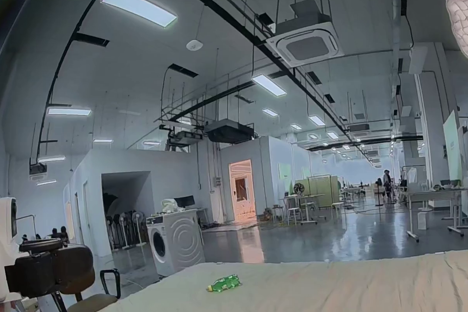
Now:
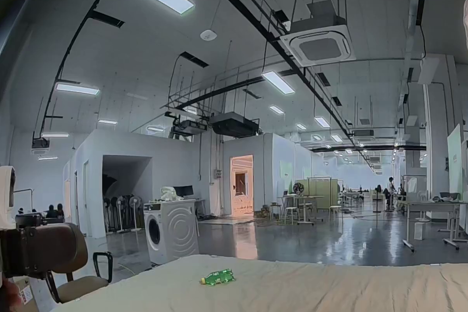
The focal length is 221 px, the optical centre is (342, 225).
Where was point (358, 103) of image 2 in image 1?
[351, 98]
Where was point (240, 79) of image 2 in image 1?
[231, 85]
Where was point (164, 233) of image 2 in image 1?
[168, 245]
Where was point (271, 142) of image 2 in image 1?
[268, 145]
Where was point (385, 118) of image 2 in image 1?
[380, 111]
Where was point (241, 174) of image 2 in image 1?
[241, 180]
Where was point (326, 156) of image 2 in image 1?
[324, 154]
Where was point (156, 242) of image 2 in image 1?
[162, 254]
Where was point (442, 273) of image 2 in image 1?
[447, 261]
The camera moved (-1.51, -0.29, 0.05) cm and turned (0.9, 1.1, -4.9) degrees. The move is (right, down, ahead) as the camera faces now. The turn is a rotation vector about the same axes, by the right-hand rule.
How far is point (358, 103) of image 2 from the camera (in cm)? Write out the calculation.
In image 1: (351, 98)
Lens distortion: too large to triangulate
Estimated depth ≈ 774.3 cm
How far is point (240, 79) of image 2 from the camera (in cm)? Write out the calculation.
In image 1: (231, 85)
Lens distortion: too large to triangulate
Estimated depth ≈ 561.9 cm
